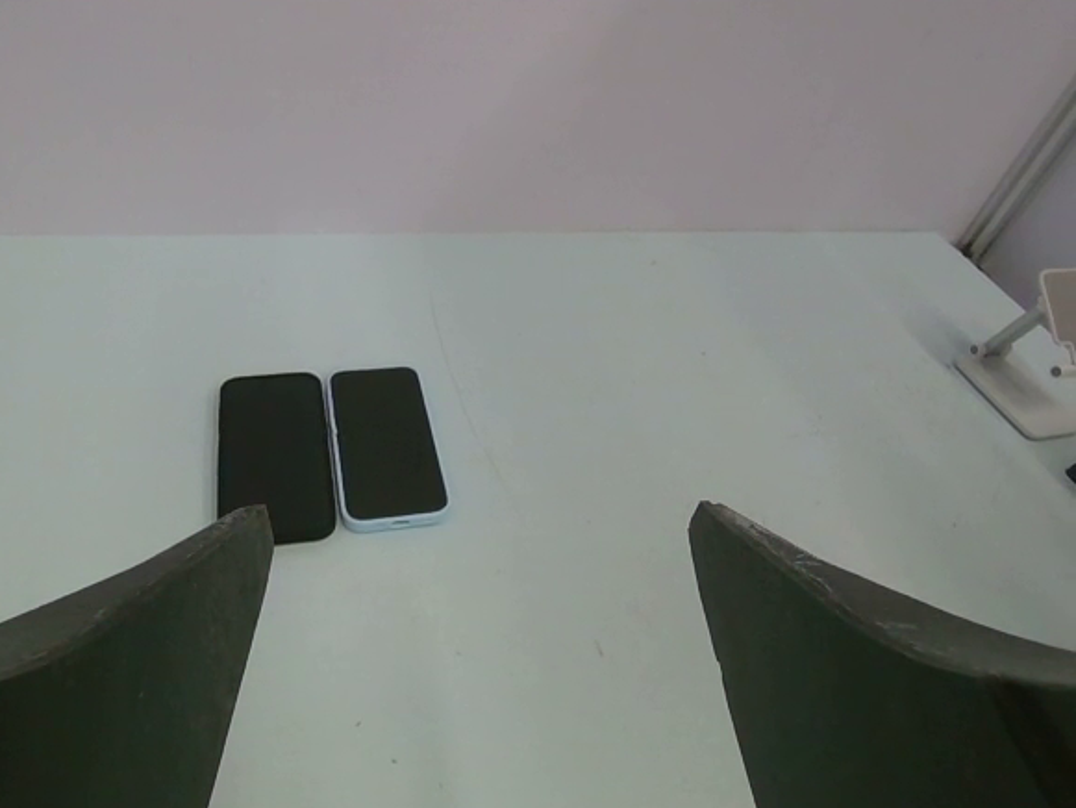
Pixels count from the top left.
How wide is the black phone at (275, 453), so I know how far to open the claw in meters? 0.077 metres.
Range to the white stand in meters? 0.718 metres.
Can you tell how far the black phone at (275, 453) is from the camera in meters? 0.510 metres.
